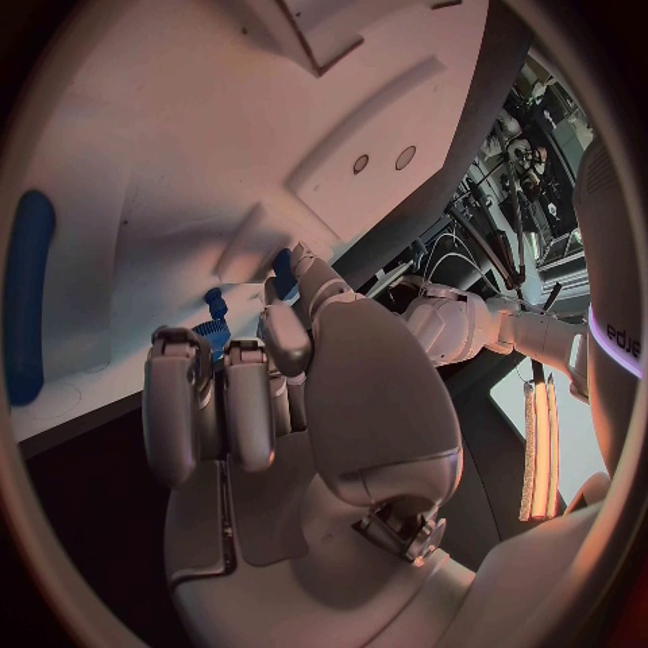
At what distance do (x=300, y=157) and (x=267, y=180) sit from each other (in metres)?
0.019

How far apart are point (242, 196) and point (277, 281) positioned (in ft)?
0.193

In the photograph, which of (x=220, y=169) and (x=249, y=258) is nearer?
(x=220, y=169)

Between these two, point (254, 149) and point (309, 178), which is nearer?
point (254, 149)

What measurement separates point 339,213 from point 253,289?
93 mm

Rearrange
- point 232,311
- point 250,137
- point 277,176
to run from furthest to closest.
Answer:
1. point 232,311
2. point 277,176
3. point 250,137

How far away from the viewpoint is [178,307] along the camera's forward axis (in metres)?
0.106

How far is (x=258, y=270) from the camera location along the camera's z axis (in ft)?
0.419

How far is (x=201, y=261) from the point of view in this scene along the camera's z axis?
9.1 cm

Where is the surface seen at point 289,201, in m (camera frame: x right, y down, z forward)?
(-0.017, -0.059, 0.100)

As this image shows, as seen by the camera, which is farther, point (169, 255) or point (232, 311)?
point (232, 311)

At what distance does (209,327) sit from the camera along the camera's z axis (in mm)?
148

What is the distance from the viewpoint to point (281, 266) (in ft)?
0.413

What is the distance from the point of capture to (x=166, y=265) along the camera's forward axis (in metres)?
0.074

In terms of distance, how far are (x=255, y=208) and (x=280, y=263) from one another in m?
0.042

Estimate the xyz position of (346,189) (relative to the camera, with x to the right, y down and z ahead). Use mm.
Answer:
(19, -74, 113)

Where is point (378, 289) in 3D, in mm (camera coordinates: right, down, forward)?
(526, -239, 1532)

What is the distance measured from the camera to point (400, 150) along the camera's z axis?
100 mm

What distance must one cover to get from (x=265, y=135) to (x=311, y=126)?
2.3 cm

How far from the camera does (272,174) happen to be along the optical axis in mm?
77

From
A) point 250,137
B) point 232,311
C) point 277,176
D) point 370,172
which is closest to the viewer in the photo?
point 250,137

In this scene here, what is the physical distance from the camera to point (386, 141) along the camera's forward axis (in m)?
0.086
